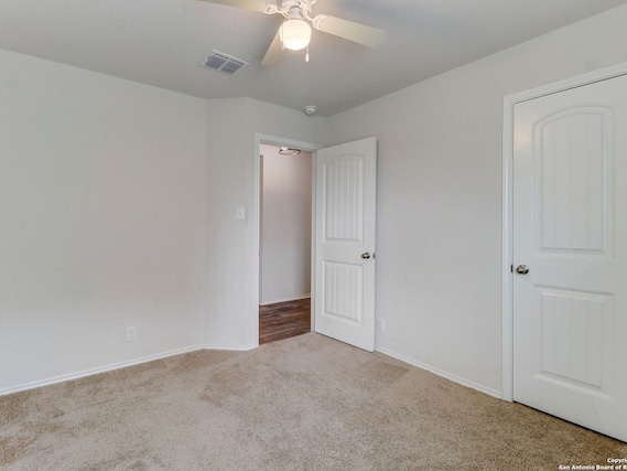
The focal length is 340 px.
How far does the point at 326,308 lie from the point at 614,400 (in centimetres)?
225

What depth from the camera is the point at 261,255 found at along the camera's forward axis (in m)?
5.08

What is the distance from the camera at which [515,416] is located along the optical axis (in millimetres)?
2122

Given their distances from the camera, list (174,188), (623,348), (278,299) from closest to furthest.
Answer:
(623,348) < (174,188) < (278,299)

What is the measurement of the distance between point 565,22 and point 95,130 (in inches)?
127

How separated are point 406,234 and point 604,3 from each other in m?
1.80

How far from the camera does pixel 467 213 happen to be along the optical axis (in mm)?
2531

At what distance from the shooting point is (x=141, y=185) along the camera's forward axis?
2.79 m

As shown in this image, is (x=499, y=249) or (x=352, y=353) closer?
(x=499, y=249)

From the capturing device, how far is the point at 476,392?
2428mm

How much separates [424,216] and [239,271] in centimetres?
171

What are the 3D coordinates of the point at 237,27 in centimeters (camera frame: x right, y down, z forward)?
(-46, -124, 199)

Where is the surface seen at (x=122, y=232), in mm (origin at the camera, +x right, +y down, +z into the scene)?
(-1561, -27, 2695)

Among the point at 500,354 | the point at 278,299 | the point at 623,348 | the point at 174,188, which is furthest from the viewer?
the point at 278,299

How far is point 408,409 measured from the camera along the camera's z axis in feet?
7.13

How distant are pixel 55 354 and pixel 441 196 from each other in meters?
3.15

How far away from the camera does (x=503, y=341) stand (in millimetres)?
2335

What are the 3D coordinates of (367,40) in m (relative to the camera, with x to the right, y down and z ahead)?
(0.27, -0.99, 1.72)

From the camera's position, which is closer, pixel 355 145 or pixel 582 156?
pixel 582 156

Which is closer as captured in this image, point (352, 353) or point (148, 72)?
point (148, 72)

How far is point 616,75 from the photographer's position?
6.23 feet

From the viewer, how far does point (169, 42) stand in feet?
7.04

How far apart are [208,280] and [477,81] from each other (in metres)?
2.75
